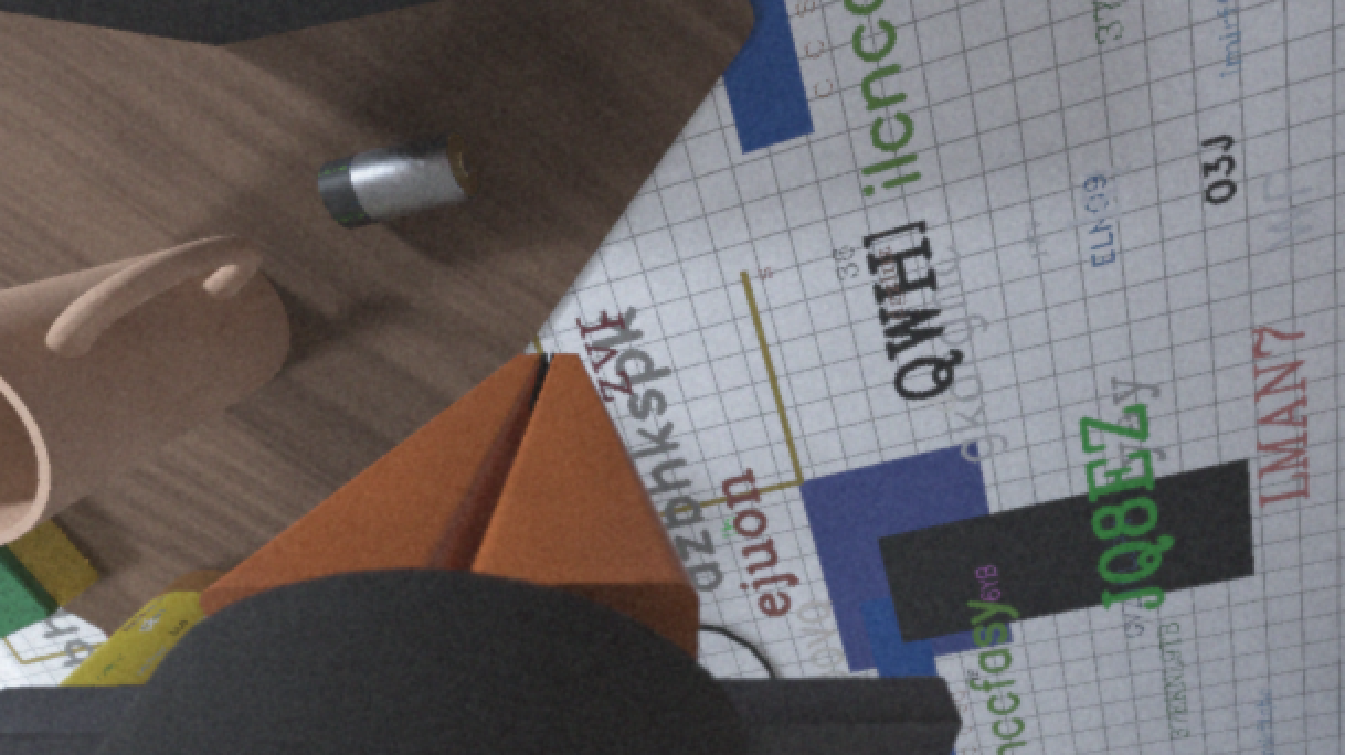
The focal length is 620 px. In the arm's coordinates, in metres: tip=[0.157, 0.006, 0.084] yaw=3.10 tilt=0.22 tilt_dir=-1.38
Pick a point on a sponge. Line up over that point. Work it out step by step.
Sponge: pixel (7, 588)
Spot straight below the gripper: (613, 259)
Offset right in the image ≈ -0.278 m
Offset up in the image ≈ -0.145 m
Image right, in the arm's axes = (cos(yaw), sin(yaw)) = (cos(3.10), sin(3.10)) = (-0.999, 0.042)
Image up, in the arm's axes = (-sin(yaw), cos(yaw)) = (-0.042, -0.999)
Move = offset right * image right + offset up * image up = -0.278 * (-0.999, 0.042) + (-0.145) * (-0.042, -0.999) = (0.284, 0.133) m
Goal = tip + move = (0.157, 0.006) + (0.284, 0.133) = (0.441, 0.139) m
Distance to move = sqrt(0.284^2 + 0.133^2) = 0.314 m
Already lined up (within 0.02 m)? 0.314 >= 0.02, so no
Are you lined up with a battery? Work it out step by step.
Battery: pixel (398, 179)
Spot straight below the gripper: (613, 259)
Offset right in the image ≈ -0.073 m
Offset up in the image ≈ 0.035 m
Image right, in the arm's axes = (cos(yaw), sin(yaw)) = (cos(3.10), sin(3.10)) = (-0.999, 0.042)
Image up, in the arm's axes = (-sin(yaw), cos(yaw)) = (-0.042, -0.999)
Move = offset right * image right + offset up * image up = -0.073 * (-0.999, 0.042) + 0.035 * (-0.042, -0.999) = (0.071, -0.038) m
Goal = tip + move = (0.157, 0.006) + (0.071, -0.038) = (0.228, -0.032) m
Distance to move = sqrt(0.071^2 + (-0.038)^2) = 0.081 m
Lined up (within 0.02 m)? 0.081 >= 0.02, so no
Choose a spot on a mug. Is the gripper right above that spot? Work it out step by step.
Mug: pixel (98, 383)
Spot straight below the gripper: (613, 259)
Offset right in the image ≈ -0.142 m
Offset up in the image ≈ -0.017 m
Image right, in the arm's axes = (cos(yaw), sin(yaw)) = (cos(3.10), sin(3.10)) = (-0.999, 0.042)
Image up, in the arm's axes = (-sin(yaw), cos(yaw)) = (-0.042, -0.999)
Move = offset right * image right + offset up * image up = -0.142 * (-0.999, 0.042) + (-0.017) * (-0.042, -0.999) = (0.143, 0.011) m
Goal = tip + move = (0.157, 0.006) + (0.143, 0.011) = (0.300, 0.017) m
Distance to move = sqrt(0.143^2 + 0.011^2) = 0.143 m
Lined up (within 0.02 m)? 0.143 >= 0.02, so no
